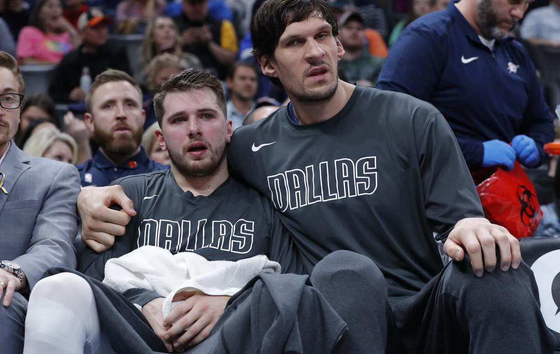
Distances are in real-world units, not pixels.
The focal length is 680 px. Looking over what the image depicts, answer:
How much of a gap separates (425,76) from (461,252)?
4.39 ft

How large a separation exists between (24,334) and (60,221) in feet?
1.68

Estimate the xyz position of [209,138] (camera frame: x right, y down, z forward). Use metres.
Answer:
(-0.25, -0.14, 2.42)

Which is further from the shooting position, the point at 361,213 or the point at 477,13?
the point at 477,13

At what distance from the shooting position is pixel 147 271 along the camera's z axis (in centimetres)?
215

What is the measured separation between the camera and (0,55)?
7.98 ft

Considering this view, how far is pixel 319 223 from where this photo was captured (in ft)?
7.38

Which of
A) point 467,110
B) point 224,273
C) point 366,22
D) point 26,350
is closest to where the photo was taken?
point 26,350

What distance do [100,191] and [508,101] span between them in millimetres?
1850

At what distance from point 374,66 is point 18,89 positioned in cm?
400

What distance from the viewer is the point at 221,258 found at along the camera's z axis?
90.1 inches

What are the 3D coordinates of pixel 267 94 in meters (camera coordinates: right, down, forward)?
(-0.11, -0.73, 6.00)

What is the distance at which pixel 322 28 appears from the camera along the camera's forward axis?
2.35 meters

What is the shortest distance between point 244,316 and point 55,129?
3012 mm

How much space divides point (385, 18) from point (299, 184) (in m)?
5.94

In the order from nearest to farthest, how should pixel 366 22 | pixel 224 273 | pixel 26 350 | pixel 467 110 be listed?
pixel 26 350
pixel 224 273
pixel 467 110
pixel 366 22

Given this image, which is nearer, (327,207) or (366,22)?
(327,207)

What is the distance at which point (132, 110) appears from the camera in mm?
3592

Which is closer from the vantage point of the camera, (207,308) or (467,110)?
(207,308)

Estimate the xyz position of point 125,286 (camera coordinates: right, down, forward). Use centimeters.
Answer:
(-49, 35, 216)

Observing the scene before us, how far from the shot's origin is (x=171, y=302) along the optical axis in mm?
2057

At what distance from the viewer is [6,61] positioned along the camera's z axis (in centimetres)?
245

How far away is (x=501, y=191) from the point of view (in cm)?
282
